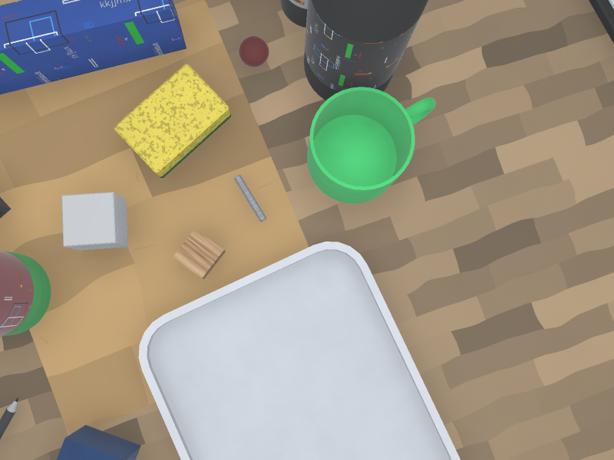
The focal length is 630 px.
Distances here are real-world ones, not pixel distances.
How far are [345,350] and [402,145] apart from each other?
0.196 m

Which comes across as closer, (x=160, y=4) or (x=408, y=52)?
(x=160, y=4)

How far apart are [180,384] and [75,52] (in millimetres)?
312

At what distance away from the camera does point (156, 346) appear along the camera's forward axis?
0.581 metres

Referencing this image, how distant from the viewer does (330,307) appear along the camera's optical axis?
0.590 metres

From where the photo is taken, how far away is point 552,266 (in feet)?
1.981

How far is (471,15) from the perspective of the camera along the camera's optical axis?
628 mm

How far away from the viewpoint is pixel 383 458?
1.893 ft

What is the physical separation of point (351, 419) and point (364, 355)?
0.059 m

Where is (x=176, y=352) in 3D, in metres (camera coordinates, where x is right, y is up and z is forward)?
(-0.119, -0.112, 0.581)

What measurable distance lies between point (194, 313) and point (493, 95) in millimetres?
356

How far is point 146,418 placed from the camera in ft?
1.895

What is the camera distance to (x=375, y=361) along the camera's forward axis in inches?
23.07

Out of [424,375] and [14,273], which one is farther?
[424,375]

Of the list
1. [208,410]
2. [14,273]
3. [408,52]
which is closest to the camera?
[14,273]

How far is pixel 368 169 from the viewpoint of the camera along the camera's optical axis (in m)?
0.605

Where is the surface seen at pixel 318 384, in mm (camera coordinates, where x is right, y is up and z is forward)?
(11, -142, 582)

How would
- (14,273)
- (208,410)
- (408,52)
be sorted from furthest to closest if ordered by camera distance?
(408,52) > (208,410) > (14,273)

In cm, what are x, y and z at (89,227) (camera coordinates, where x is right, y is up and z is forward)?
(-18.9, 0.2, 54.9)

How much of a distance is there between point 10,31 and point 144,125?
131mm

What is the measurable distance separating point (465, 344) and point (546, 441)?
0.376ft

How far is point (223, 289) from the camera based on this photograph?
1.900 ft

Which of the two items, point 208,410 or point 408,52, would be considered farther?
point 408,52
